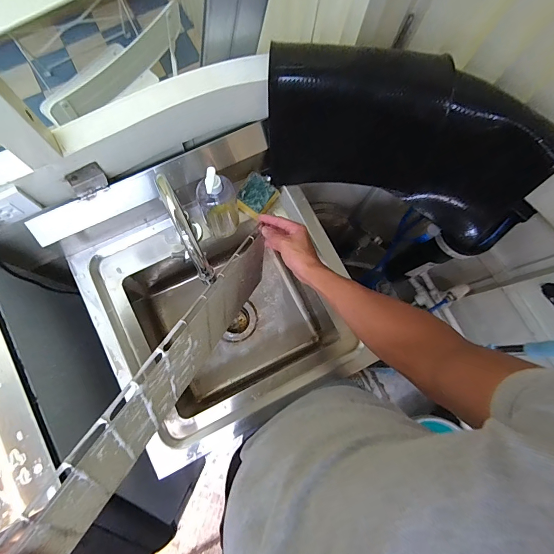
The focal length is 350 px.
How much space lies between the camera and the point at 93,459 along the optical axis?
0.382 m

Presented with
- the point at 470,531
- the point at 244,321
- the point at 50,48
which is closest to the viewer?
the point at 470,531

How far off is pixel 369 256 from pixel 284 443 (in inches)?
34.31

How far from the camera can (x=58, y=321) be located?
67.6 centimetres

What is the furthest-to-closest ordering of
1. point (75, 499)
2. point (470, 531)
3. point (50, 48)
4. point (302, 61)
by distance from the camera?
point (50, 48) > point (302, 61) > point (75, 499) > point (470, 531)

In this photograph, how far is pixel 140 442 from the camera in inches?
18.84

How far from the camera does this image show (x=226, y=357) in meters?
0.864

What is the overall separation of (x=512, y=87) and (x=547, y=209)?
0.907 ft

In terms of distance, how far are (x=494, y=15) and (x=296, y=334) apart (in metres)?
0.751

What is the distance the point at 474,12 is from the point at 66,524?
3.461ft

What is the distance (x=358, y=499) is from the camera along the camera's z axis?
0.232 metres

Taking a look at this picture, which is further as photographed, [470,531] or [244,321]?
[244,321]

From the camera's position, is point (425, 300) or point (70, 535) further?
point (425, 300)

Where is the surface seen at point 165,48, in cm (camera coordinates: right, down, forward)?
(-30.1, -61.0, 92.9)

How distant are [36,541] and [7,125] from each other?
485mm

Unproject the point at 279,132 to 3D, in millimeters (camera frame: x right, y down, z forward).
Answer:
(3, -264, 642)

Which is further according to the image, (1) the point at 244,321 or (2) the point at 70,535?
(1) the point at 244,321

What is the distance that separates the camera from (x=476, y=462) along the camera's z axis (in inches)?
7.57

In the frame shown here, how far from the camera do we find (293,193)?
2.433ft

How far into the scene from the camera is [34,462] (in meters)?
0.497

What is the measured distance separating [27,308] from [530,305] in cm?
104.3

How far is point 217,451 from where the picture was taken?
1359 millimetres

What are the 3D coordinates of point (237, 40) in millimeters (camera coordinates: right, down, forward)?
(-66, -388, 579)
